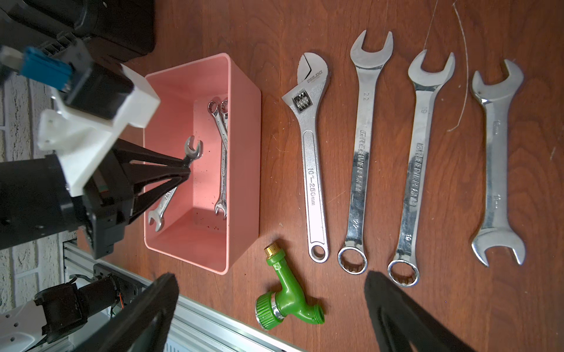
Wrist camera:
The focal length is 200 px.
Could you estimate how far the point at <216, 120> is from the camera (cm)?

31.7 cm.

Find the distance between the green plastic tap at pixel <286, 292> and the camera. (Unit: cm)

25.5 cm.

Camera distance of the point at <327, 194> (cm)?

24.8 cm.

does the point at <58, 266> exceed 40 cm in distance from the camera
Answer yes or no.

Yes.

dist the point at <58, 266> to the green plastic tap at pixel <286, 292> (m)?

0.743 m.

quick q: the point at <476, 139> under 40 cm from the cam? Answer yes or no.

Yes.

